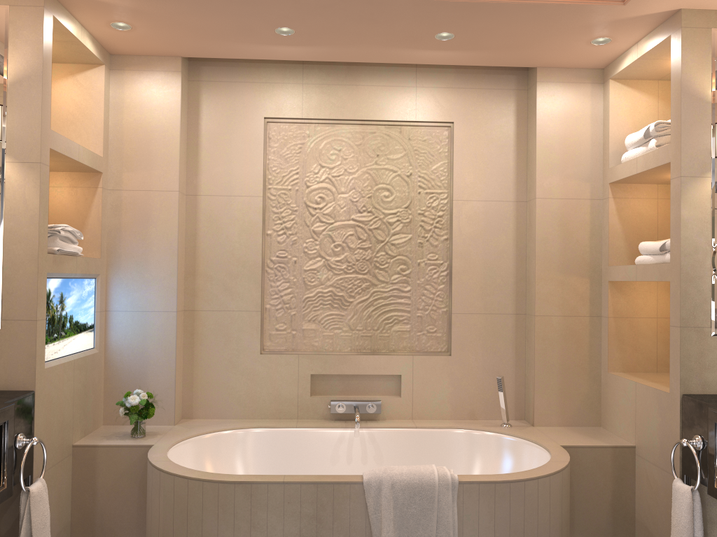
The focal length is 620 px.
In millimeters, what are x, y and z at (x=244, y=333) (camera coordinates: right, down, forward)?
(-635, 359, 3445)

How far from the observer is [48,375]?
2.62 metres

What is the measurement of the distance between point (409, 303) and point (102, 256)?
1.67 meters

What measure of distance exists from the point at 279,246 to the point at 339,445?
1136mm

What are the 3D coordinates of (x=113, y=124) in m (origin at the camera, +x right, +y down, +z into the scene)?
(-1.30, -0.77, 3.29)

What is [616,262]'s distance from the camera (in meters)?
3.32

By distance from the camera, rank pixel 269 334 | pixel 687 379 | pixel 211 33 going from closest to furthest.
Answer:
pixel 687 379 < pixel 211 33 < pixel 269 334

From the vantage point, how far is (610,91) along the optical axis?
3.33m

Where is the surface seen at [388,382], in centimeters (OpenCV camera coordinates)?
(17, 64, 352)

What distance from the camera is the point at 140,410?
2988 mm

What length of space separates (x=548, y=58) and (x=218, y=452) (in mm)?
2666

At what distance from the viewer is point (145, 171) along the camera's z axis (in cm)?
329

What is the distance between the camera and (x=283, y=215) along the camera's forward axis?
349 centimetres

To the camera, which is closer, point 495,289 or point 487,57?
point 487,57

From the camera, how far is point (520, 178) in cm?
353

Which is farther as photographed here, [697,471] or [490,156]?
[490,156]

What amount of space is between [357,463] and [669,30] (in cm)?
254

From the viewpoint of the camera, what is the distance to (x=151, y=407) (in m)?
3.03

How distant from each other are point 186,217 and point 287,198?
57 centimetres

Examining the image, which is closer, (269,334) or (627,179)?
(627,179)

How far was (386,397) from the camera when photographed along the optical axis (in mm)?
3477

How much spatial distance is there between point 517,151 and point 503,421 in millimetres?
1508

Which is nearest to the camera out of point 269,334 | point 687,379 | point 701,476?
point 701,476
